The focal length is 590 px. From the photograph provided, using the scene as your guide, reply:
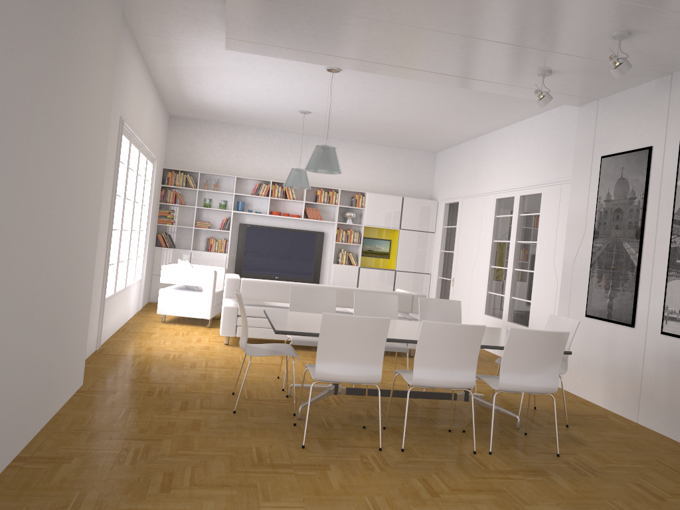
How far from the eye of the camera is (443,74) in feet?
20.8

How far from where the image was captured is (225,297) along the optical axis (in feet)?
23.9

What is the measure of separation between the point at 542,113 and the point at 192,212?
6467 mm

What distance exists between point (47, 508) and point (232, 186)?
8.86 metres

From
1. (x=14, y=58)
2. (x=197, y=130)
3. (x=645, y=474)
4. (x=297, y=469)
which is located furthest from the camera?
(x=197, y=130)

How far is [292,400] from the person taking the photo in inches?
202

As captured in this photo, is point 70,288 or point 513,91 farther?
point 513,91

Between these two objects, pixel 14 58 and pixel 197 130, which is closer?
pixel 14 58

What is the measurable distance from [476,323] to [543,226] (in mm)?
2336

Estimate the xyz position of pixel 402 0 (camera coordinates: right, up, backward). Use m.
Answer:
(0.49, 1.88, -4.56)

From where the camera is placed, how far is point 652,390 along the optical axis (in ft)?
17.8

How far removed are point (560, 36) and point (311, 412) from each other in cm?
377

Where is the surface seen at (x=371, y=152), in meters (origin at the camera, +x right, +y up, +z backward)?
(0.64, 1.83, -11.93)

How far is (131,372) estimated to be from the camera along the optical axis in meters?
5.51

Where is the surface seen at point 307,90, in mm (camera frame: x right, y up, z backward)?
(-452, 2132, -8256)

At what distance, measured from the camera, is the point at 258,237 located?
11345 millimetres

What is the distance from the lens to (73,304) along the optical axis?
4335 mm

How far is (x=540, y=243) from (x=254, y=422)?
5.00m

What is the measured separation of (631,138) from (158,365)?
5343mm

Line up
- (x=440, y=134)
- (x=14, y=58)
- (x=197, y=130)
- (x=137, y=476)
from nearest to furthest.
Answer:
(x=14, y=58) < (x=137, y=476) < (x=440, y=134) < (x=197, y=130)

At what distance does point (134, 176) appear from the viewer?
7.88m

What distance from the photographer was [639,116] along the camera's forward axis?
5.96m

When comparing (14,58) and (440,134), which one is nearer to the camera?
(14,58)
